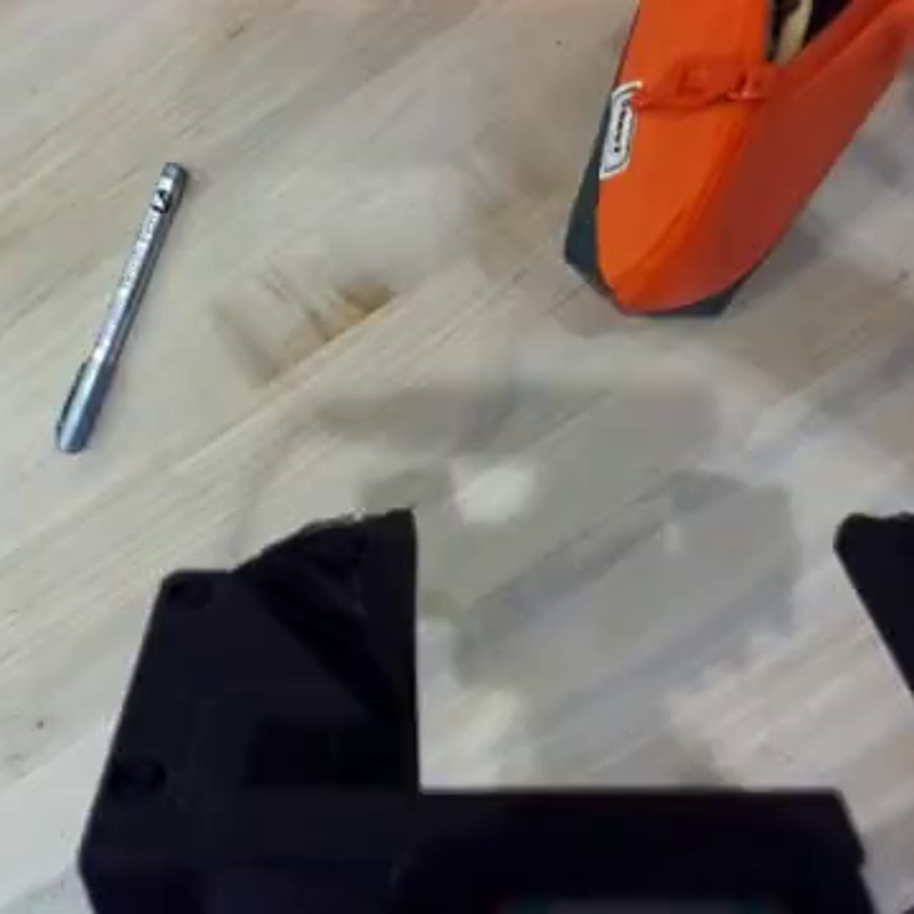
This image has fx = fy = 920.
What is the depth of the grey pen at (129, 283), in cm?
42.7
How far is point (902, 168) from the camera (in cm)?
41.6
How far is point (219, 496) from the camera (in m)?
0.433
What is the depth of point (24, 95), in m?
0.439
